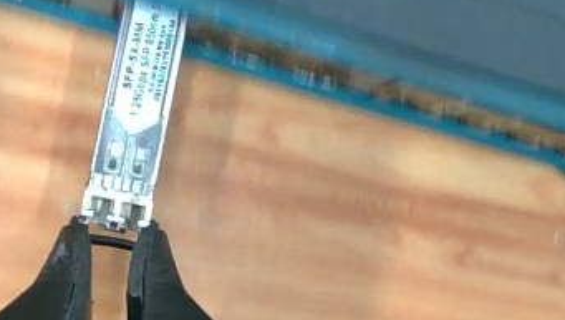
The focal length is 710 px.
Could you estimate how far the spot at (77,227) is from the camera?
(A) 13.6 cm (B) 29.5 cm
A
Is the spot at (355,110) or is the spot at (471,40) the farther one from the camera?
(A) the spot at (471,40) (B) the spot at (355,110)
B
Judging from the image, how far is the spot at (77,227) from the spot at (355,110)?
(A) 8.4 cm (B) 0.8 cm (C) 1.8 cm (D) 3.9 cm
A
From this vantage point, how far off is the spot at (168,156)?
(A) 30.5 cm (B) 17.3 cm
B
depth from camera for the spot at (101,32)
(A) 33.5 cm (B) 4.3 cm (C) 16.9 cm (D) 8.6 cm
C
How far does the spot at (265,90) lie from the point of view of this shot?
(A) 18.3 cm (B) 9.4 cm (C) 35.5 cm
A
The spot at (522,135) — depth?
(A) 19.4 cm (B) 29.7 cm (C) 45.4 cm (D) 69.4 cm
A
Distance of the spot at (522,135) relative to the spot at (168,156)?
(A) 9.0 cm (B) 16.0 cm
A
